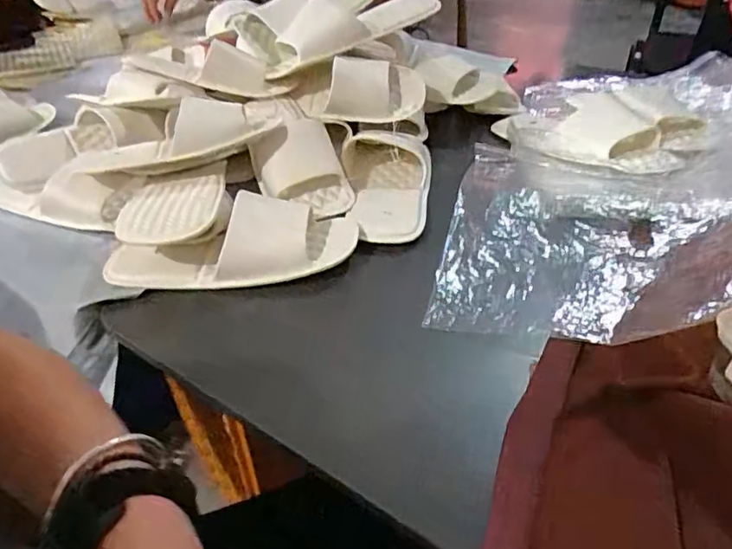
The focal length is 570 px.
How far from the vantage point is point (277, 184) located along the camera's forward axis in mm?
697

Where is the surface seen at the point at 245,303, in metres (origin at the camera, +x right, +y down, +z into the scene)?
(-0.119, 0.029, 0.562)

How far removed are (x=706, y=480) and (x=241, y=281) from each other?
0.42m

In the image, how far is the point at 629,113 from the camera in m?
0.74

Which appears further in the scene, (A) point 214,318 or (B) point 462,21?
(B) point 462,21

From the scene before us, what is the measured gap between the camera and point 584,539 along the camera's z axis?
1.300ft

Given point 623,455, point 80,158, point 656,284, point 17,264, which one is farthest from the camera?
point 80,158

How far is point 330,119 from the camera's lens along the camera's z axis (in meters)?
0.78

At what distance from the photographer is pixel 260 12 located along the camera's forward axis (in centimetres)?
88.3

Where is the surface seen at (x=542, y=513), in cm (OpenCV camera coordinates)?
(12.7, 17.3, 41.2)

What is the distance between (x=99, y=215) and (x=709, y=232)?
2.147 feet

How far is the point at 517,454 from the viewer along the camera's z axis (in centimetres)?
43.1

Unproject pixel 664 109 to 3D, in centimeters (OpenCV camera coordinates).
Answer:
(42.2, -23.3, 80.5)

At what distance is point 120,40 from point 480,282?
112.2 cm

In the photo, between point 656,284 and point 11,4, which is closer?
point 656,284

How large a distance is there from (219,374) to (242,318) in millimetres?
59

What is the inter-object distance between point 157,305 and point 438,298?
10.94 inches

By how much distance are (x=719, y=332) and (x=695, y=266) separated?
12.6cm

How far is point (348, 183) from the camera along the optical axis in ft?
2.27

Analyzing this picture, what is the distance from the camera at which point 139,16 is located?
1.36 m

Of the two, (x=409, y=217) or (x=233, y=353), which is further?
(x=409, y=217)

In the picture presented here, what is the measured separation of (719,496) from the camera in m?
0.37

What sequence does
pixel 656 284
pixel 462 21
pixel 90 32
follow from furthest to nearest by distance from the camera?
pixel 462 21 → pixel 90 32 → pixel 656 284
